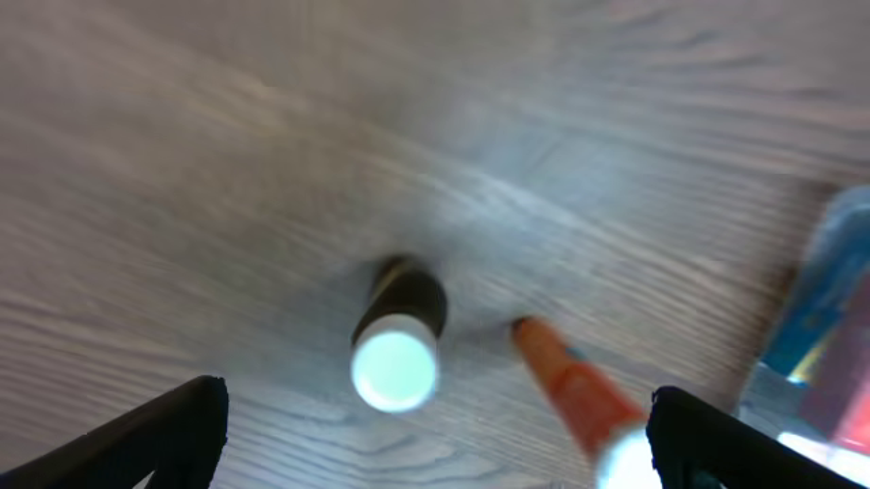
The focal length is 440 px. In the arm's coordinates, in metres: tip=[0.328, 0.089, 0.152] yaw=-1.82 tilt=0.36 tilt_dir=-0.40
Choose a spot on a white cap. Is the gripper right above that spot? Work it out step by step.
White cap: at (394, 361)
Spot straight below the gripper: (425, 330)
Gap right in the picture ≈ -0.010 m
Gap up in the picture ≈ -0.010 m
Picture right, in the arm's axes = (cos(yaw), sin(yaw)) = (cos(-1.82), sin(-1.82)) = (-0.247, -0.969)
Picture up, in the arm's axes = (-sin(yaw), cos(yaw)) = (0.969, -0.247)
Move = gap right × picture right + gap up × picture up = -0.010 × (-0.247, -0.969) + (-0.010) × (0.969, -0.247) = (-0.007, 0.012) m
Target = tip + move = (0.328, 0.089) + (-0.007, 0.012) = (0.321, 0.101) m
Distance to move = √((-0.007)² + 0.012²) = 0.014 m
Lined up (within 0.02 m)? 0.014 < 0.02, so yes
